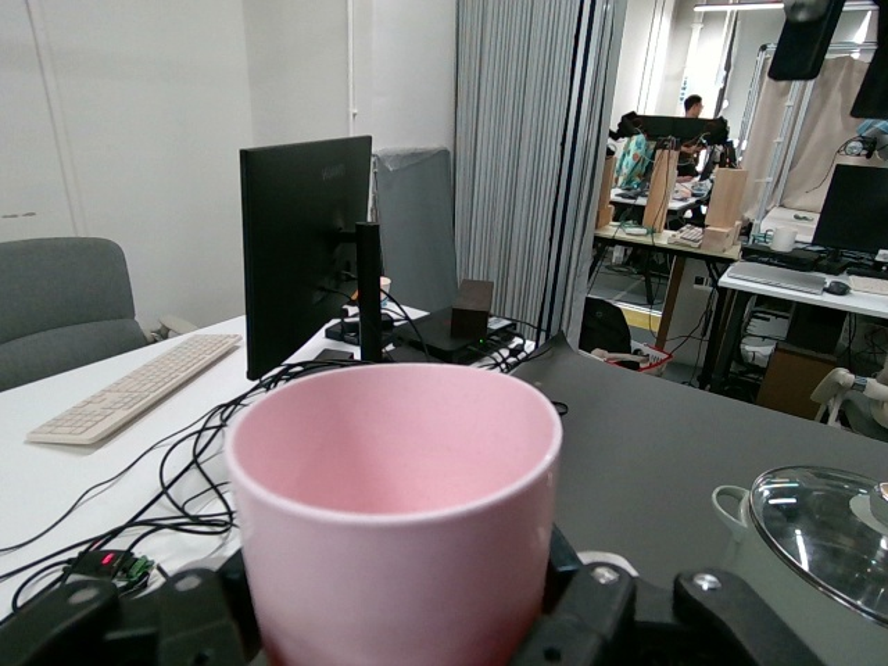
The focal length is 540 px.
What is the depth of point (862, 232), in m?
2.145
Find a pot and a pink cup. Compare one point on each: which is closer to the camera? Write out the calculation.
Pot: at (809, 527), depth ≈ 53.7 cm
Pink cup: at (396, 484), depth ≈ 15.2 cm
Comparison: 15.2 < 53.7
Closer to the camera: pink cup
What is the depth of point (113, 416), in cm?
89.7
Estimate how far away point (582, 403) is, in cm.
105.2
